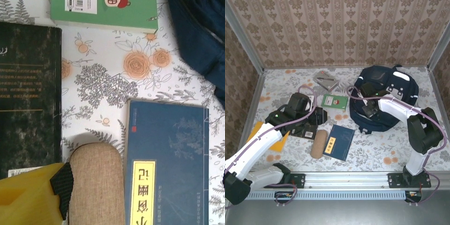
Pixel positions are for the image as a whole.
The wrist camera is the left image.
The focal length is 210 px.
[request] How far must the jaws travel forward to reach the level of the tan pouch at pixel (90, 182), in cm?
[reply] About 10.2 cm along the axis.
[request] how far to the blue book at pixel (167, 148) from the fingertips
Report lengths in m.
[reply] Close to 0.206 m.
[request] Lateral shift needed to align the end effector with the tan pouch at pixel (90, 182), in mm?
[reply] Looks like 62 mm to the left.
